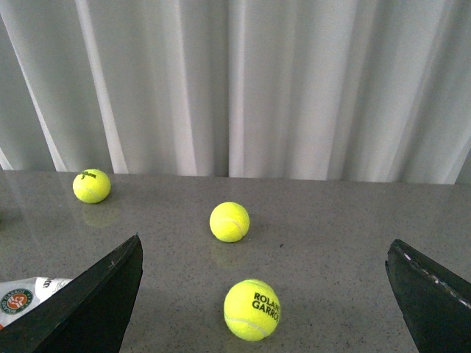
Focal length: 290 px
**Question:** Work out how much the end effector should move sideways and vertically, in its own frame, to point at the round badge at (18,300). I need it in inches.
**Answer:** Left by 10.7 in and down by 9.2 in.

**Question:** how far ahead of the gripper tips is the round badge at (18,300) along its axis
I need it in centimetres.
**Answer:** 15.5 cm.

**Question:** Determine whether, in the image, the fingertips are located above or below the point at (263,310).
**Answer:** Above.

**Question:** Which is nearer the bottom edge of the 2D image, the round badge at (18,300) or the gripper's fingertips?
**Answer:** The round badge at (18,300).

